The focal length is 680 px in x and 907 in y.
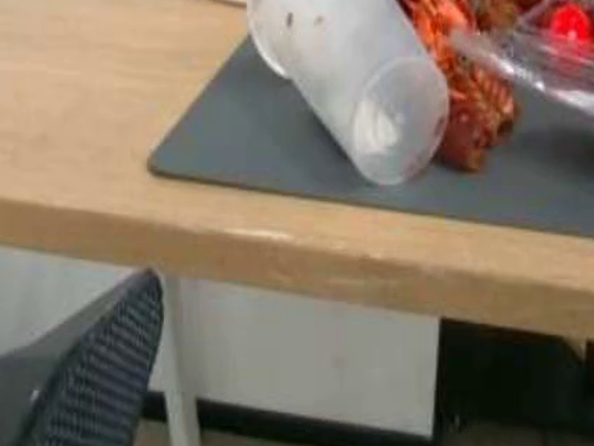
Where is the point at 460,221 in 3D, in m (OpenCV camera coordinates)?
(0.080, 0.000, 0.319)

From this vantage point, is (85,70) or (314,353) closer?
(85,70)

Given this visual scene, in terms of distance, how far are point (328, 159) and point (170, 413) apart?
2.818ft

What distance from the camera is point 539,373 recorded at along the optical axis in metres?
1.214

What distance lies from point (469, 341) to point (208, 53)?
0.921 meters

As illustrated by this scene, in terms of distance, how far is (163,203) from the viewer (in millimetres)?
337

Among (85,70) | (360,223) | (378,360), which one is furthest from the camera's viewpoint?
(378,360)

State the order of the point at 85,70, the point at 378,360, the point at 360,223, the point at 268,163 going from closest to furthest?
the point at 360,223, the point at 268,163, the point at 85,70, the point at 378,360

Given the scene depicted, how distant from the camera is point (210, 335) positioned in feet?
3.882

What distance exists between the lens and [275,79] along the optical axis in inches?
17.73

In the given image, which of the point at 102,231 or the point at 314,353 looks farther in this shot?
the point at 314,353

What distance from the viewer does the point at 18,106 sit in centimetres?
42.6

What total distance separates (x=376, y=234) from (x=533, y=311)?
0.249 feet

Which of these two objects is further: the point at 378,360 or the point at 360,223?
the point at 378,360

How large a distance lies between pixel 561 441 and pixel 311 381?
473mm

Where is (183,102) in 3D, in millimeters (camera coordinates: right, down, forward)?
(-68, -56, 430)

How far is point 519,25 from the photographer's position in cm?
42.7

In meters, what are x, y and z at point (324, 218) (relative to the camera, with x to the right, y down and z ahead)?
(0.015, -0.001, 0.323)

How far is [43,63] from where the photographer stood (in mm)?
480

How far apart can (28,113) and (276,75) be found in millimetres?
151

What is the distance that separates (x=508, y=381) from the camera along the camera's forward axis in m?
1.206

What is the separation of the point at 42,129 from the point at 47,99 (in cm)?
3.5

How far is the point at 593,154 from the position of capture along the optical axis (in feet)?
1.183
